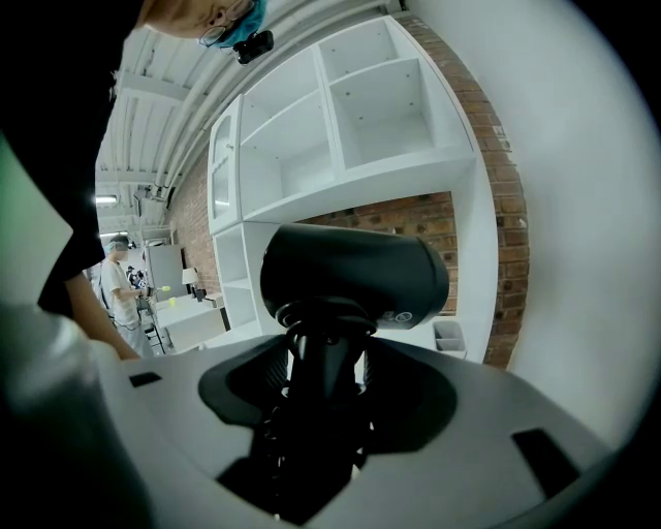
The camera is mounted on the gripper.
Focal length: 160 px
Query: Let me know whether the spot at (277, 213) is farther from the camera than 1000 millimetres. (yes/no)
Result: No.
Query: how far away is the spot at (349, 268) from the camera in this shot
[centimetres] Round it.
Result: 10 centimetres.
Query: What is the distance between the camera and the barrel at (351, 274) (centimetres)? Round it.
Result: 10 centimetres.
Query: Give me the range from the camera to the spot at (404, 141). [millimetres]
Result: 440 millimetres.
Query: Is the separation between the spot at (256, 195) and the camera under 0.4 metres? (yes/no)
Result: No.
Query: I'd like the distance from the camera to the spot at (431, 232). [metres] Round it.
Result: 0.51 metres.
